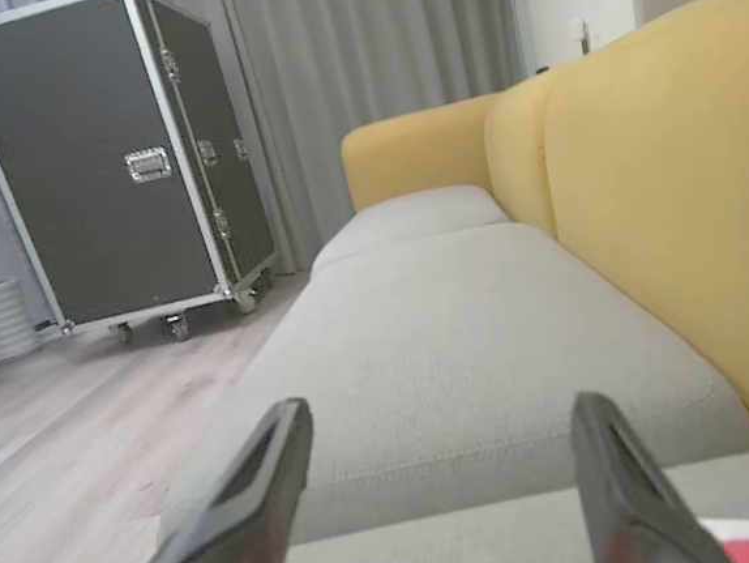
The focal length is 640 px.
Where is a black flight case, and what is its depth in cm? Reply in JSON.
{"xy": [107, 158], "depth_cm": 239.0}
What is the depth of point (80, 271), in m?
2.53
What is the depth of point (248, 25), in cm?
324.8
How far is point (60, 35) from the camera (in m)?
2.25
